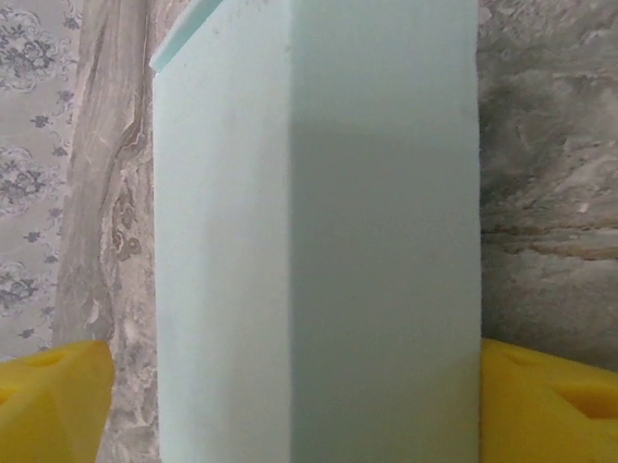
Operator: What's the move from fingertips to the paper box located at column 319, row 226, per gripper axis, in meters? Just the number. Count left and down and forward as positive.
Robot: [-0.006, -0.041, -0.011]
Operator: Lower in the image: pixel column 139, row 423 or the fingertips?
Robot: pixel column 139, row 423
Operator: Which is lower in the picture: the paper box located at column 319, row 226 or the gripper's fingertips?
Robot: the gripper's fingertips
